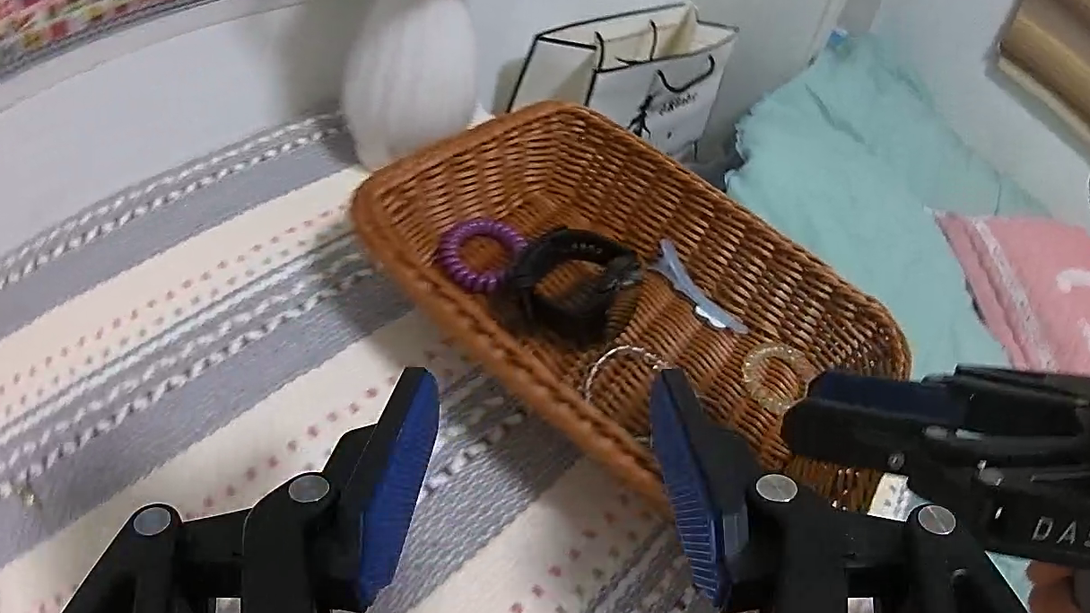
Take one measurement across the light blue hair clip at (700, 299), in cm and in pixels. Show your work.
Physical span ≈ 6.2 cm
Edge pixels: (659, 253), (725, 328)
Span in pixels = sqrt((725 - 659)^2 + (328 - 253)^2) = 100 px
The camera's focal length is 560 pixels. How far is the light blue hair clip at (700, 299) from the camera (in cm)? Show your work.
Distance from the camera = focal length * physical span / span in pixels = 560 * 6.2 / 100 = 34.7 cm
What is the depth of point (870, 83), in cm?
77.0
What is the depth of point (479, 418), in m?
0.264
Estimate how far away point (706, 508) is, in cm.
7.3
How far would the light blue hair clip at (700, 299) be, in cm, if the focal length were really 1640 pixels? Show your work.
Distance from the camera = focal length * physical span / span in pixels = 1640 * 6.2 / 100 = 101.7 cm
